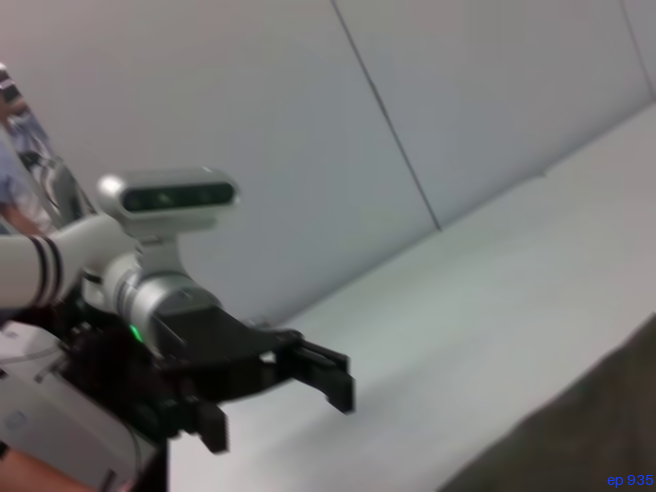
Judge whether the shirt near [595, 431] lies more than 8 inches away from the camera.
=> yes
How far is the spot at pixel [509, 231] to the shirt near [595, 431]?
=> 15.8 inches
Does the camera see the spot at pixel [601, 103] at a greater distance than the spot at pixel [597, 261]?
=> yes
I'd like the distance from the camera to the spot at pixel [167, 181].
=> 17.4 inches
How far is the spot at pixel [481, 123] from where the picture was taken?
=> 35.9 inches
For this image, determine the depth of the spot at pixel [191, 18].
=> 30.5 inches
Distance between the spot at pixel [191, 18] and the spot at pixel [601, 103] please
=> 24.1 inches
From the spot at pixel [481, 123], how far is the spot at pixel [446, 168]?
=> 3.2 inches
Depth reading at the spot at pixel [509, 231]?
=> 29.9 inches
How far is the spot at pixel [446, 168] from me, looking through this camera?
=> 36.0 inches
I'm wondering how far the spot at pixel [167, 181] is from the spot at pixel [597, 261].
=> 15.6 inches
